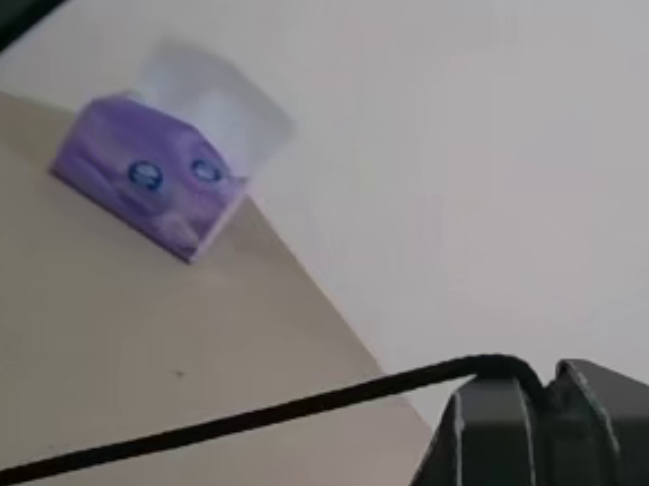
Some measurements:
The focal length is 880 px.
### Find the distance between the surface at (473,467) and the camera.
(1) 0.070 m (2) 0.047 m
1

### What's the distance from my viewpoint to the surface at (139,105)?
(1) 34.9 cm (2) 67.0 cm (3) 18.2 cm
2

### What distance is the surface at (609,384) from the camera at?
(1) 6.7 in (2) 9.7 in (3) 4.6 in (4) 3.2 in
4

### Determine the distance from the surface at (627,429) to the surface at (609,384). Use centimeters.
1.0 cm

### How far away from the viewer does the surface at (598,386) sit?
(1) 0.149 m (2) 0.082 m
2

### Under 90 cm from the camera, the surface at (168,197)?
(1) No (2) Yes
2

